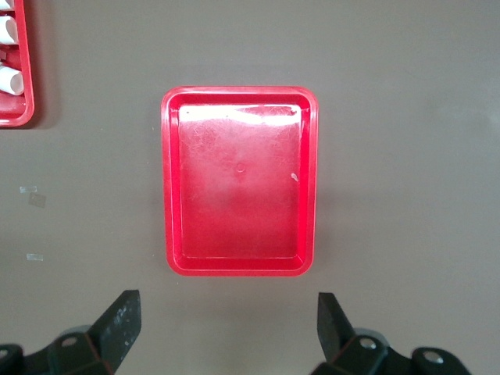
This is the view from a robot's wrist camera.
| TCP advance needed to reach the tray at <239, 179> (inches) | 15.5 |
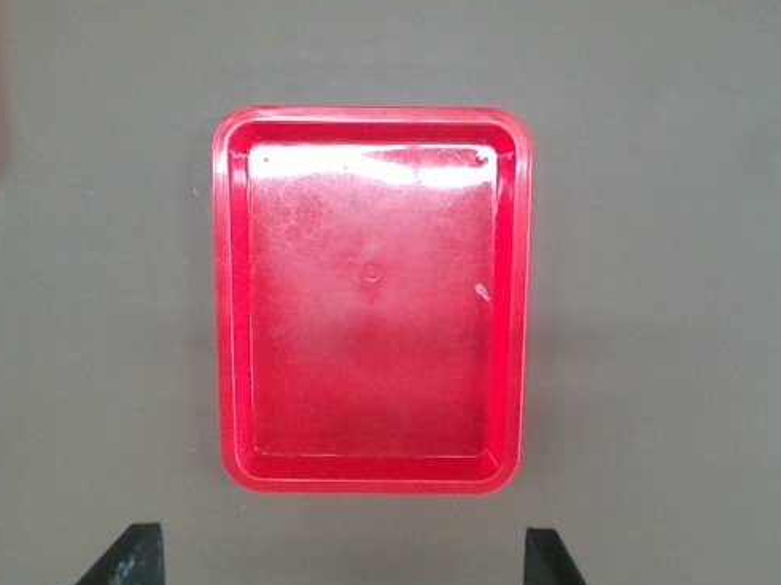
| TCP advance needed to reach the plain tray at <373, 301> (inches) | 15.5 |
